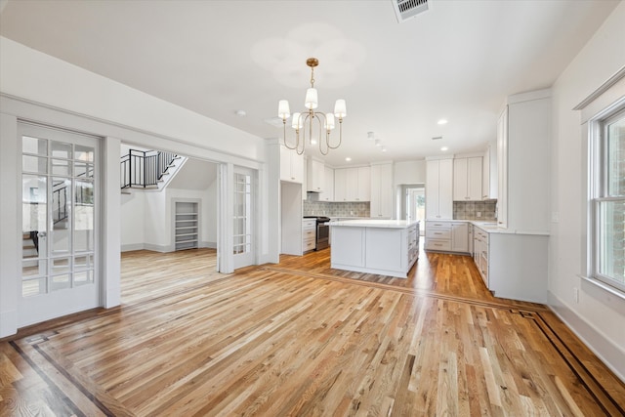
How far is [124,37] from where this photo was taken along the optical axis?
2309 mm

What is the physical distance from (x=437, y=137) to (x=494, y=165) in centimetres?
134

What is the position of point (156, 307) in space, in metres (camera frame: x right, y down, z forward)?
(-1.88, 1.19, 3.14)

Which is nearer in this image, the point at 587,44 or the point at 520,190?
the point at 587,44

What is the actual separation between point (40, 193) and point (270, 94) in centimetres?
273

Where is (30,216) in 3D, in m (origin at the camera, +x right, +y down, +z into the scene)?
(-2.85, 0.08, 2.62)

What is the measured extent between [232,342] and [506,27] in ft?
11.6

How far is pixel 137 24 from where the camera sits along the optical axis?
7.04 ft

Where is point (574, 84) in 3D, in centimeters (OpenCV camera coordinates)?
(264, -125, 261)

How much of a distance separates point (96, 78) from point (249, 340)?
10.8 ft

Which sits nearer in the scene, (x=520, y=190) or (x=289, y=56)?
(x=289, y=56)

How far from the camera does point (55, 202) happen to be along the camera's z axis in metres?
2.80

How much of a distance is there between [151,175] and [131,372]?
6.89 metres

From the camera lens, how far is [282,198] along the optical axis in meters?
6.75

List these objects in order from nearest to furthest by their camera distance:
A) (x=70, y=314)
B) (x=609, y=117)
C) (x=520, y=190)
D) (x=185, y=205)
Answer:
(x=609, y=117) → (x=70, y=314) → (x=520, y=190) → (x=185, y=205)

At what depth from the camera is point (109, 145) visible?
10.1ft

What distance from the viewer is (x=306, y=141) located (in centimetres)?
580

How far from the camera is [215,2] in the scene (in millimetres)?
1906

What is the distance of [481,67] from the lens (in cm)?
276

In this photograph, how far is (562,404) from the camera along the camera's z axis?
62.2 inches

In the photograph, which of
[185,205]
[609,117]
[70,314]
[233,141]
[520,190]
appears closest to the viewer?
[609,117]

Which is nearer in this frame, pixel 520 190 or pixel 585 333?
pixel 585 333

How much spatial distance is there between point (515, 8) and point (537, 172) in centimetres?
217
